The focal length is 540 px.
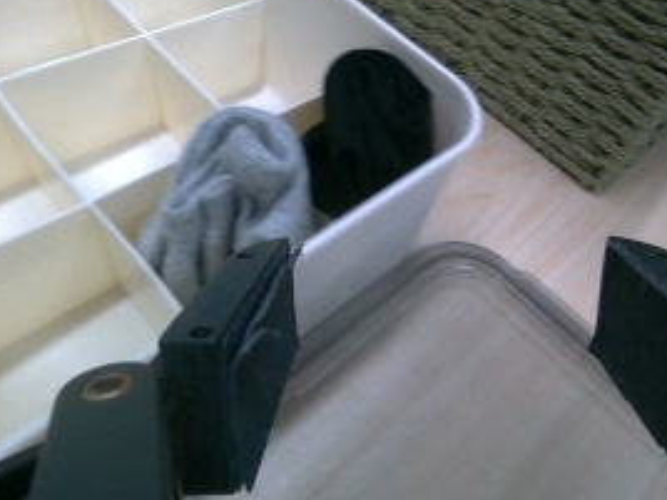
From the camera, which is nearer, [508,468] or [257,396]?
[257,396]

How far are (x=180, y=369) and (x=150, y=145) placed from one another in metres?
0.20

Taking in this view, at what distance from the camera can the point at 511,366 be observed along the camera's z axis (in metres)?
0.21

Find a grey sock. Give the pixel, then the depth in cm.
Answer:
[227,187], 15.8 cm

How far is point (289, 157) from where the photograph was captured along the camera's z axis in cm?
15.3

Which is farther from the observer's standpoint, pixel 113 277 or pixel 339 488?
pixel 113 277

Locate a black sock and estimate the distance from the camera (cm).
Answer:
(372, 123), 17.2 cm

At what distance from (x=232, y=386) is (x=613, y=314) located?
6.2 cm

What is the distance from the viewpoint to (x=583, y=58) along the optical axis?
240mm

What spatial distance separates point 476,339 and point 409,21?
194 millimetres

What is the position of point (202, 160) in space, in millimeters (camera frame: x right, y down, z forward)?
(-38, -27, 164)

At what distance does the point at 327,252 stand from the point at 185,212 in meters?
0.04

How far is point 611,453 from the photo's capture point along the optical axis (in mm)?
195

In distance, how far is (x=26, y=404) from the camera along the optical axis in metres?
0.18

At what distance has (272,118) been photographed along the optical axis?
6.48 inches

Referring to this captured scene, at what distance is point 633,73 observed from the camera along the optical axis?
0.23 metres

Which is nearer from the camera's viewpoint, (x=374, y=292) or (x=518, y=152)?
(x=374, y=292)

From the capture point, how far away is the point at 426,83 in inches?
7.58

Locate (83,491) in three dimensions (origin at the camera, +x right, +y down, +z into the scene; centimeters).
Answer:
(-2.3, 2.3, 5.4)
